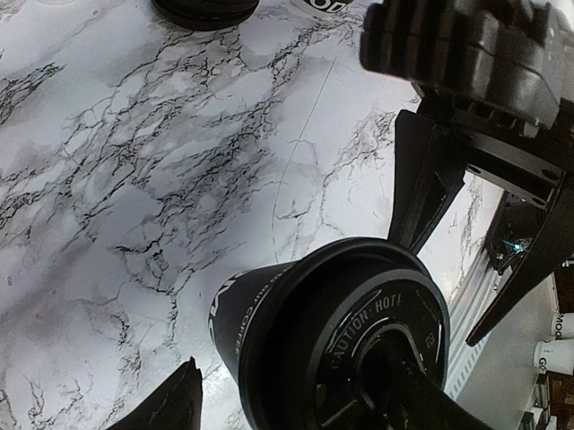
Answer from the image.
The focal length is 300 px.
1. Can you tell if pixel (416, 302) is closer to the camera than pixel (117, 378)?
yep
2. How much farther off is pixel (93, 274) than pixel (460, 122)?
4.8 cm
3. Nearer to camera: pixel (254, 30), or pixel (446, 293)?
pixel (254, 30)
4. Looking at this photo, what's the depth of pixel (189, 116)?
19.2 cm
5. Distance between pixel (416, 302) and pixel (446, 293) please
25.4 cm
